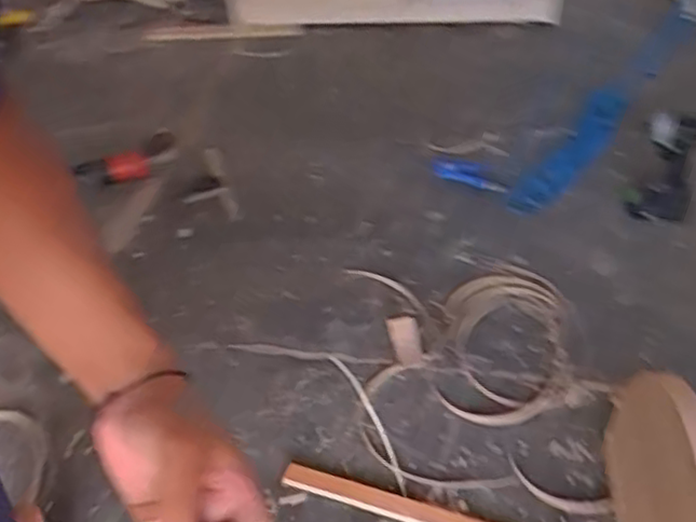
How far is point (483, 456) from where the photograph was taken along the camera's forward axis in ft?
3.602

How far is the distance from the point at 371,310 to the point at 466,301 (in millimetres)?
185

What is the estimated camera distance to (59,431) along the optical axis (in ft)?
3.969

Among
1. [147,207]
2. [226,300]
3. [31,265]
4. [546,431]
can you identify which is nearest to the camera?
[31,265]

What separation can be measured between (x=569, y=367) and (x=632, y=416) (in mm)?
186

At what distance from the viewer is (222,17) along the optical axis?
2313 millimetres

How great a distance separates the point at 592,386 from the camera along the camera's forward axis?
3.881 ft

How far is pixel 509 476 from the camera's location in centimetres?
106.9

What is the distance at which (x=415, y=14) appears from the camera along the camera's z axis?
2204mm

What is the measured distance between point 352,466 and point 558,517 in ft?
1.063

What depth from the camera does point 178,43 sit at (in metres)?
2.406

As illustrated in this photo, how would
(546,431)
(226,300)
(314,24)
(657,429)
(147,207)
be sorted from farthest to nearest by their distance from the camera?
1. (314,24)
2. (147,207)
3. (226,300)
4. (546,431)
5. (657,429)

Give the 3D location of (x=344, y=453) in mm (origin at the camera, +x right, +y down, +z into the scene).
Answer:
(-5, 313, 1130)

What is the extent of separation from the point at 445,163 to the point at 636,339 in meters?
0.603

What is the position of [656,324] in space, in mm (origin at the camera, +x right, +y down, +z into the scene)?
(596, 122, 1315)

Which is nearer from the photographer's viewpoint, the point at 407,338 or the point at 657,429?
the point at 657,429

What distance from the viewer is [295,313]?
1364 millimetres

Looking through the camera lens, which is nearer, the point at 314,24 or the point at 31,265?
the point at 31,265

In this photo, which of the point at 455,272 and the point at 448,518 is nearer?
the point at 448,518

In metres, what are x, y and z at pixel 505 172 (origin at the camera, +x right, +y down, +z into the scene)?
(0.358, -0.202, 1.562)

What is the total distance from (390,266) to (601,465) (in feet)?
2.006

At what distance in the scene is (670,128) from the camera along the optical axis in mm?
1356

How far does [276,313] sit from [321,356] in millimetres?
155
